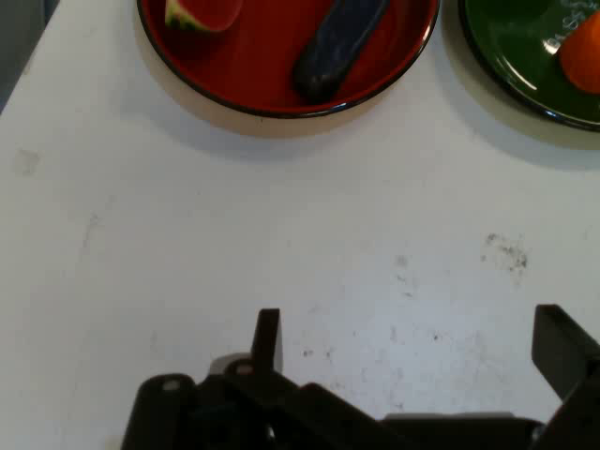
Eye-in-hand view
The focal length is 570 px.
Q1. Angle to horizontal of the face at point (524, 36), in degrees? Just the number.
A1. 1

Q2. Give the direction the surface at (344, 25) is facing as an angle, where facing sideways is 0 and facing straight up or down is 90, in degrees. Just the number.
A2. 78

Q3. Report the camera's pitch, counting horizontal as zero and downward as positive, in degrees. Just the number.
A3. 72

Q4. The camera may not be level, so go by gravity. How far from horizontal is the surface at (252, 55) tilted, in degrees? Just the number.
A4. 1

